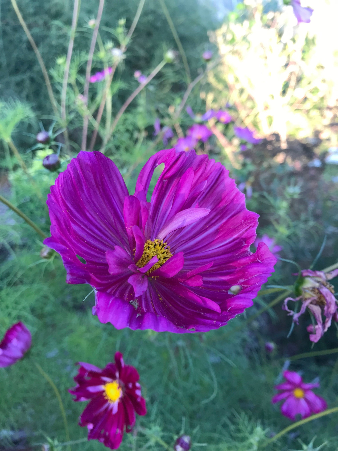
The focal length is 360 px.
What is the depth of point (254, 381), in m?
0.283
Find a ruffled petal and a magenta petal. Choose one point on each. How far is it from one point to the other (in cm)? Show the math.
Ruffled petal: at (87, 218), depth ≈ 12.6 cm
Magenta petal: at (182, 220), depth ≈ 12.5 cm
Offset across the image ≈ 3.3 cm
Depth offset = 12.6 - 12.5 = 0.1 cm
Distance = √(offset across the image² + depth offset²) = √(3.3² + 0.1²) = 3.3 cm
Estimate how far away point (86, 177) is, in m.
0.124
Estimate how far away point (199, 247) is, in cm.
14.2
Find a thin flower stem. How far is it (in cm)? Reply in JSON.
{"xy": [130, 100], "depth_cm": 27.8}
